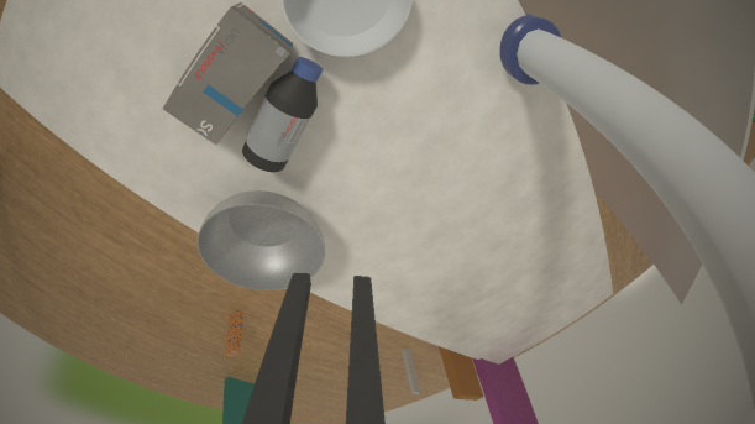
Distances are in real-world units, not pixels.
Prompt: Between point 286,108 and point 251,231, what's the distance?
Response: roughly 24 centimeters

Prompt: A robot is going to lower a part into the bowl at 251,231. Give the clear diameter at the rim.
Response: roughly 17 centimeters

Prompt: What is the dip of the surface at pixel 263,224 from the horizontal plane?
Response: roughly 0°

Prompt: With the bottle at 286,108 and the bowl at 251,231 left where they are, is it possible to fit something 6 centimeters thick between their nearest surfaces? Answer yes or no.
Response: no

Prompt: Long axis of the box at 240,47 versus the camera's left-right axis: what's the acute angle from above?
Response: roughly 43°

